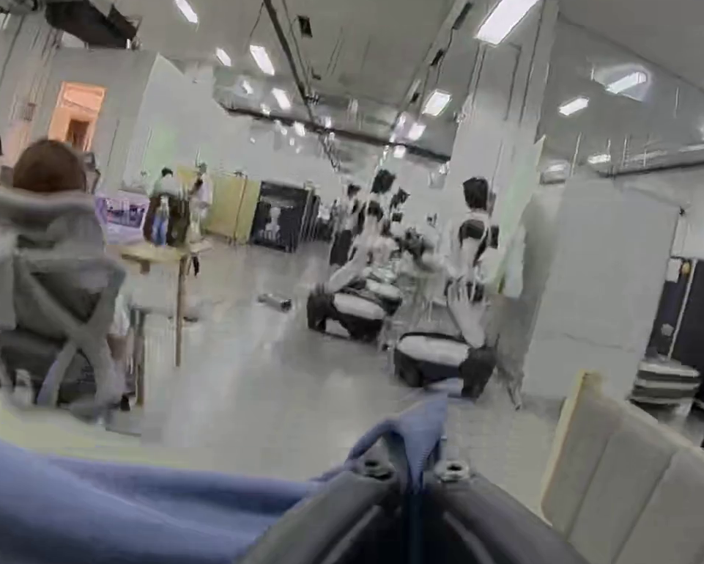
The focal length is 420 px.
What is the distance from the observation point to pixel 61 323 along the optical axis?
83.4 cm

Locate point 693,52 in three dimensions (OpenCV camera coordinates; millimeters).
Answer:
(5011, -3485, 4145)

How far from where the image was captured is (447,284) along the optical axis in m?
2.870

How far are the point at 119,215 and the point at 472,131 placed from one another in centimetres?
483.0

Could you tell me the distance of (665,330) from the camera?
11.402 feet

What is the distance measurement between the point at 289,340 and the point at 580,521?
2.792 m

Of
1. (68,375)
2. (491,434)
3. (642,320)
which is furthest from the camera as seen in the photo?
(642,320)

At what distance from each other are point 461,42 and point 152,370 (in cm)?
611.6

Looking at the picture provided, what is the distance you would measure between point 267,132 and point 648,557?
772.5 centimetres

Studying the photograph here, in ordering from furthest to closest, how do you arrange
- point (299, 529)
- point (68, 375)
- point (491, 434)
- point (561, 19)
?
point (561, 19) > point (491, 434) > point (68, 375) > point (299, 529)

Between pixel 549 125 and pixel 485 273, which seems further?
pixel 549 125

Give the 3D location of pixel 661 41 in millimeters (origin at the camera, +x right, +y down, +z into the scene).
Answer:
(4529, -3658, 4359)

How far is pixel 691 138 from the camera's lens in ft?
17.917

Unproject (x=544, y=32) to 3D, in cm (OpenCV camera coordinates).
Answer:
(270.5, -367.4, 491.8)

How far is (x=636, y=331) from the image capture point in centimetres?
263.3

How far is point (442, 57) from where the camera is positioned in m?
5.908

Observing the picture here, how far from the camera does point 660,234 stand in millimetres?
2497

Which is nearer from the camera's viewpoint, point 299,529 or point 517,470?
point 299,529

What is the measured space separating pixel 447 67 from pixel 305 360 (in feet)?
17.439

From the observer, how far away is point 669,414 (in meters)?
2.802

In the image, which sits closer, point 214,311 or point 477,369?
point 477,369

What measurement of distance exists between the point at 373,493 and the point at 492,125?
603.1 cm

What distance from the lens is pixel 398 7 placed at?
224.65 inches
